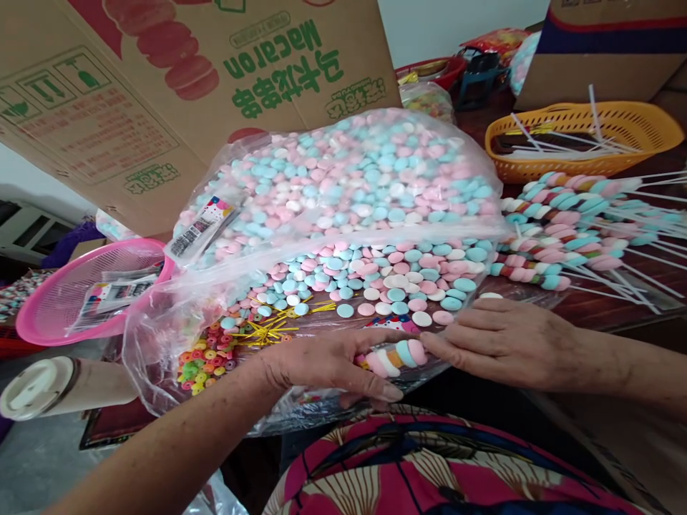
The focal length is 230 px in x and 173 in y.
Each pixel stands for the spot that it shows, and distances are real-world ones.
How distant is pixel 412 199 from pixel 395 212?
36 mm

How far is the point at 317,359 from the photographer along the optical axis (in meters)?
0.190

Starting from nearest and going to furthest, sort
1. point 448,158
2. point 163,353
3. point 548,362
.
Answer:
1. point 548,362
2. point 163,353
3. point 448,158

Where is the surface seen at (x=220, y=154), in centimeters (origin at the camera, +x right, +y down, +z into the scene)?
(-24.6, -27.3, 43.0)

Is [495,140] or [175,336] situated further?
[495,140]

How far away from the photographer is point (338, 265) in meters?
0.391

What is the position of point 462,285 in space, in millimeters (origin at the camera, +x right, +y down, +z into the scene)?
(171, 56, 360)

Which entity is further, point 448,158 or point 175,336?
point 448,158

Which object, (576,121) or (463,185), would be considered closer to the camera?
(463,185)

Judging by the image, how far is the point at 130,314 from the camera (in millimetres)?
283

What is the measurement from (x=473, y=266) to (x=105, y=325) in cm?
58.2

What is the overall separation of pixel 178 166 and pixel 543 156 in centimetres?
69.9

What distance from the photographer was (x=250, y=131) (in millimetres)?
453

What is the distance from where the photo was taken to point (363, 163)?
39.5cm

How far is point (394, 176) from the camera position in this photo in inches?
15.17

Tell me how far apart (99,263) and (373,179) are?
1674mm

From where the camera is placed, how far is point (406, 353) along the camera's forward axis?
0.679 feet

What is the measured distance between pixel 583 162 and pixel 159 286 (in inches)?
28.32

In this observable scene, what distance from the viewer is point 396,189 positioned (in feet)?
1.254

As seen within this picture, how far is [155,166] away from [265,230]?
300 millimetres

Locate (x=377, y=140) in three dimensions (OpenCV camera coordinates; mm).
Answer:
(54, -263, 401)

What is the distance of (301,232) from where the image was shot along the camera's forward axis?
0.382 meters

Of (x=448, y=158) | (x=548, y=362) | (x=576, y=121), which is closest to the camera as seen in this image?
(x=548, y=362)
